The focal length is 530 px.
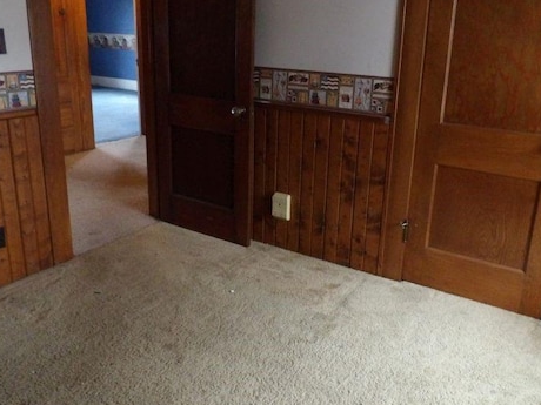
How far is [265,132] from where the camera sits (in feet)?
10.1

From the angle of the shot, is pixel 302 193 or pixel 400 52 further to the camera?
pixel 302 193

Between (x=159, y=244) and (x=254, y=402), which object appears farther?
(x=159, y=244)

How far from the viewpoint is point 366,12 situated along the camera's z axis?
2564 mm

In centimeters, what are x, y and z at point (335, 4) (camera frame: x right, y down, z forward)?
(33, -100, 264)

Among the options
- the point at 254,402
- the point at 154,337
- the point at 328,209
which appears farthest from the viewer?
the point at 328,209

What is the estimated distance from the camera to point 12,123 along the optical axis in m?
2.53

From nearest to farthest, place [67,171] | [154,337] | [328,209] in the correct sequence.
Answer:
[154,337] → [328,209] → [67,171]

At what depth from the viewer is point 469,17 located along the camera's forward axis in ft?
7.68

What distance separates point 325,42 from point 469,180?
1.00 metres

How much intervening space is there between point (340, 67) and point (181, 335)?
1.52m

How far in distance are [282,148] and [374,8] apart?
35.8 inches

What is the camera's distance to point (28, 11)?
2.48 meters

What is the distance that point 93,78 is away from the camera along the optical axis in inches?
376

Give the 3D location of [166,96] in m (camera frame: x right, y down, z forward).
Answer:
(-0.64, -0.65, 3.26)

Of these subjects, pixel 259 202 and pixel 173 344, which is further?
pixel 259 202

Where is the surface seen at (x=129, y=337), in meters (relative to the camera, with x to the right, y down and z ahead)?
(-0.60, 0.58, 2.29)

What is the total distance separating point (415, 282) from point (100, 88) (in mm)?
7892

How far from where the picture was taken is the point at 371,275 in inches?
114

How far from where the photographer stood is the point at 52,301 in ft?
8.41

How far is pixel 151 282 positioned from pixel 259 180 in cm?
88

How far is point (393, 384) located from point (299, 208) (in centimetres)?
125

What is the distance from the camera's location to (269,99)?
300 centimetres
